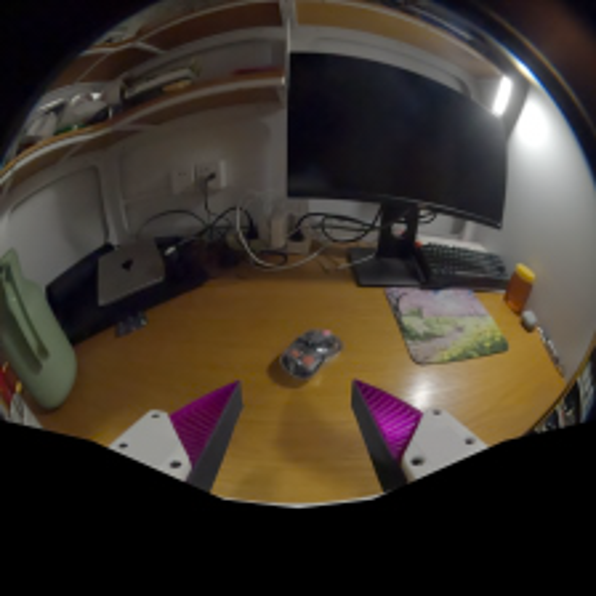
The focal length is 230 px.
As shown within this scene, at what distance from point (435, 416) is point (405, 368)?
250 millimetres

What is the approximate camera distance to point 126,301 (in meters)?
0.38

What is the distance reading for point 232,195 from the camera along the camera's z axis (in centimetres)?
63.9

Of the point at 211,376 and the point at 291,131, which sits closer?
the point at 211,376

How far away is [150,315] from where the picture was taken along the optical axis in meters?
0.40

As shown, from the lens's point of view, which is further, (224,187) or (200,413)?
(224,187)

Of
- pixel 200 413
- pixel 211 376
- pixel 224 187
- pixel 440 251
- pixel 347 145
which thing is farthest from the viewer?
pixel 224 187

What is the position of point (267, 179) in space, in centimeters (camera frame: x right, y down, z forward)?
(-9.0, -34.2, 61.4)

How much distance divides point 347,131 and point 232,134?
37.5cm

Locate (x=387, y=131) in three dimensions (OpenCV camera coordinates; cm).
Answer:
(16.6, -31.0, 32.9)

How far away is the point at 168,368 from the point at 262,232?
0.42m

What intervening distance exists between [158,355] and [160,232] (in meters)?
0.56

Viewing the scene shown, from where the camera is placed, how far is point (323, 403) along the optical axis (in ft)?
0.90

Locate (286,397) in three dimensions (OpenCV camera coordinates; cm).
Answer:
(-1.6, 12.9, 28.0)

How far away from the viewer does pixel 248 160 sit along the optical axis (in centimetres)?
57.9

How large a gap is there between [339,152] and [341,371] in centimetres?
37.1

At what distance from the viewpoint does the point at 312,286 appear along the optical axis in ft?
1.63

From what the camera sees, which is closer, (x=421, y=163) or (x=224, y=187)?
(x=421, y=163)

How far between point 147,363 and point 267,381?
20.1cm

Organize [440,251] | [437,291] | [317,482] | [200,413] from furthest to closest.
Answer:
[440,251]
[437,291]
[317,482]
[200,413]

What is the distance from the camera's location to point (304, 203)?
63.1 cm

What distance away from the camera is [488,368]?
29.3 cm

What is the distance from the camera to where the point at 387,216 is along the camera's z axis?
1.705 feet
